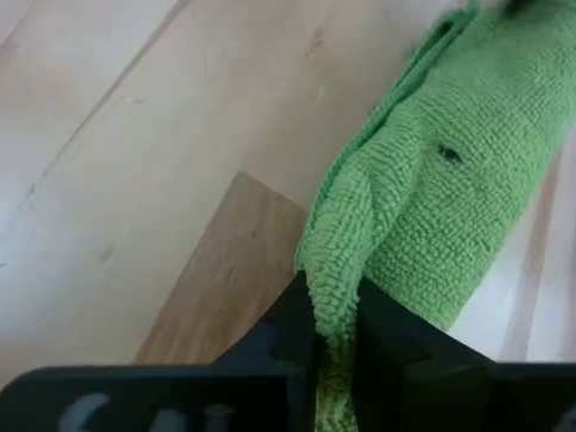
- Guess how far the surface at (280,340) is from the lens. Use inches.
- roughly 2.6 in
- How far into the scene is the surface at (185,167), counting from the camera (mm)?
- roughly 118 mm
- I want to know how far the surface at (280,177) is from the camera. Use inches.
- roughly 5.2 in
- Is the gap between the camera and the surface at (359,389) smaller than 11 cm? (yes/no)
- yes
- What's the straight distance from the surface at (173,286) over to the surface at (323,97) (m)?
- roughly 0.088 m
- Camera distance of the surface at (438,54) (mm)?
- roughly 145 mm
